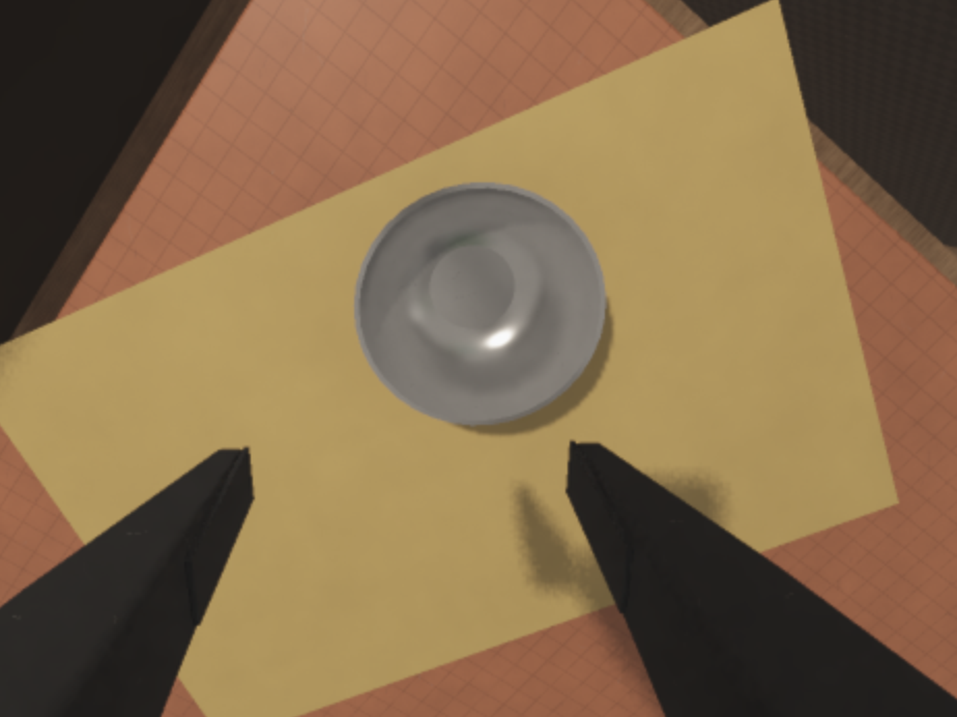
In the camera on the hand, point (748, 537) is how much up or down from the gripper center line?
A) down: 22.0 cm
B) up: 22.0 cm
A
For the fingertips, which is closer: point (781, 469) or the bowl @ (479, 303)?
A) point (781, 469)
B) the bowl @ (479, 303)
B
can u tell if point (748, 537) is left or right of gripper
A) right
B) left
A
